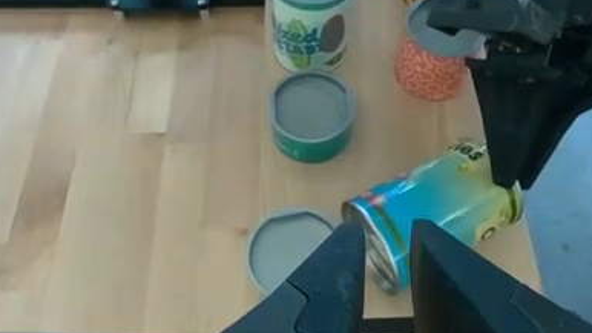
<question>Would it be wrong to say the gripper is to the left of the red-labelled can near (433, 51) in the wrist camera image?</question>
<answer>No</answer>
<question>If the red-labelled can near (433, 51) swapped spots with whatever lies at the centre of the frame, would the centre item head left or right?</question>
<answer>Right</answer>
